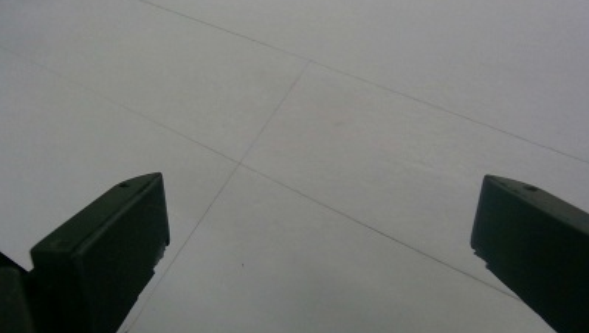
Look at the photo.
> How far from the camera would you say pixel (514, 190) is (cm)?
Depth: 8.1 centimetres.
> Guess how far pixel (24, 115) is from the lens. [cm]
That's 21.9 centimetres.
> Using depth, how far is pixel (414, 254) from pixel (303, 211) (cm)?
That's roughly 6.2 centimetres.
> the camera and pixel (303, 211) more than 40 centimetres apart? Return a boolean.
false
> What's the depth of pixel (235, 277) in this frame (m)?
The depth is 0.165 metres.
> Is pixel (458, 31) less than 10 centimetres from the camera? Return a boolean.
false
